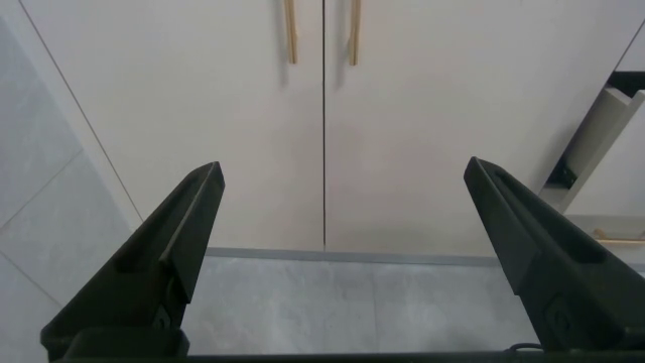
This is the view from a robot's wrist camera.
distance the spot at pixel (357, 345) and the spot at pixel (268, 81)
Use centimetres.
They're about 54 centimetres apart.

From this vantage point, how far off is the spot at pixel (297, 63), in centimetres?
Depth: 44 centimetres.

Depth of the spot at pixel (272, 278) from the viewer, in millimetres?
It's roughly 764 millimetres from the lens.

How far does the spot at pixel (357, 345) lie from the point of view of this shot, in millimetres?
Close to 671 millimetres.

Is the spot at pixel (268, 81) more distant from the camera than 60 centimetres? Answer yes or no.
No.

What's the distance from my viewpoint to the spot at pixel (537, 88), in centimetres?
45 centimetres.

